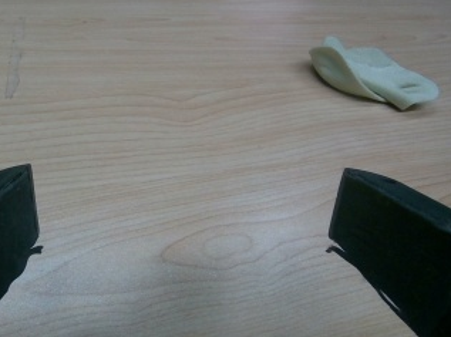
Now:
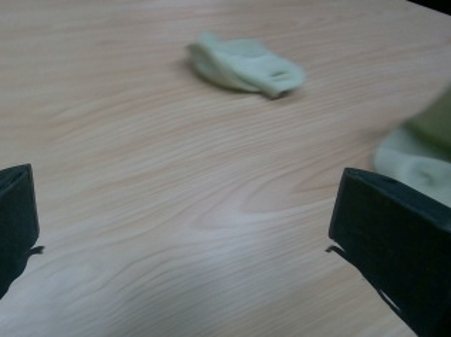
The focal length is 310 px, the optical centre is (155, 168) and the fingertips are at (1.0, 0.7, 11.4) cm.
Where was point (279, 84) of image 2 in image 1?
[411, 96]
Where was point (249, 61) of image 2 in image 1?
[376, 71]
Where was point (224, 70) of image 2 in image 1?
[352, 76]
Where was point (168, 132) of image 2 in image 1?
[298, 129]
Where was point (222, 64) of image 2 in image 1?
[351, 70]
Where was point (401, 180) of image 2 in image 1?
out of view
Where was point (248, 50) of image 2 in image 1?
[373, 59]
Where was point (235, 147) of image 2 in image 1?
[367, 152]
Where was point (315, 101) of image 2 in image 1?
[448, 118]
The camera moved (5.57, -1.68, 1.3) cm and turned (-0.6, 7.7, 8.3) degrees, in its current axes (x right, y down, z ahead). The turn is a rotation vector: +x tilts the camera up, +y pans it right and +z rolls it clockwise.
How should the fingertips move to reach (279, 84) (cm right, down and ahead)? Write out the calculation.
Match in image 1: (411, 96)
Lens distortion: small
Without the rotation = (411, 96) rotated by (0.6, -7.7, -8.3) degrees = (337, 69)
Shift in x = 337 - 279 = 58 px
Pixels from centre = 337 - 155 = 182 px
Depth = (focal length * move right - pixels from centre * move ahead) / shift = (310 * 5.57 - 182 * 1.3) / 58 = (1726.7 - 236.6) / 58 = 1490.1 / 58 = 25.7 cm
Right of the camera = (x - centre x) * depth / focal length = (279 - 155) * 25.7 / 310 = 10.3 cm
Down from the camera = (y - centre y) * depth / focal length = (84 - 168) * 25.7 / 310 = -7.0 cm
Offset = (right, down, depth) - fingertips = (10.3, -7.0, 25.7) - (1.0, 0.7, 11.4) = (9.3, -7.7, 14.3) cm
Between the fingers? no
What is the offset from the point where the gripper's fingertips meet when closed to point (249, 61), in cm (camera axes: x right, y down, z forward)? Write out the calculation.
Match in image 1: (376, 71)
Lens distortion: small
Without the rotation = (376, 71) rotated by (0.6, -7.7, -8.3) degrees = (304, 49)
Shift in x = 304 - 249 = 55 px
Pixels from centre = 304 - 155 = 149 px
Depth = (focal length * move right - pixels from centre * move ahead) / shift = (310 * 5.57 - 149 * 1.3) / 55 = (1726.7 - 193.7) / 55 = 1533 / 55 = 27.9 cm
Right of the camera = (x - centre x) * depth / focal length = (249 - 155) * 27.9 / 310 = 8.5 cm
Down from the camera = (y - centre y) * depth / focal length = (61 - 168) * 27.9 / 310 = -9.6 cm
Offset = (right, down, depth) - fingertips = (8.5, -9.6, 27.9) - (1.0, 0.7, 11.4) = (7.5, -10.3, 16.5) cm
Between the fingers? no
